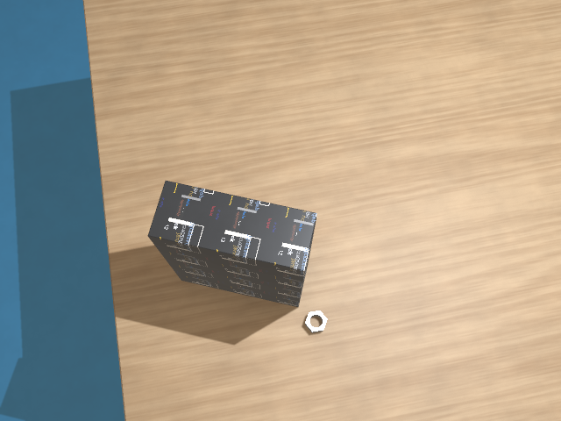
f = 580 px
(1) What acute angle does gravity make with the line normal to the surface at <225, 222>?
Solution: approximately 0 deg
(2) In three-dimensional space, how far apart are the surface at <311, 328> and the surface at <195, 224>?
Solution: approximately 24.8 cm
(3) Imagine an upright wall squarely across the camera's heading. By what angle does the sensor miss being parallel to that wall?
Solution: approximately 71 deg
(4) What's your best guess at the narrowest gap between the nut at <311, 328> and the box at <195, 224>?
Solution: approximately 1.6 cm
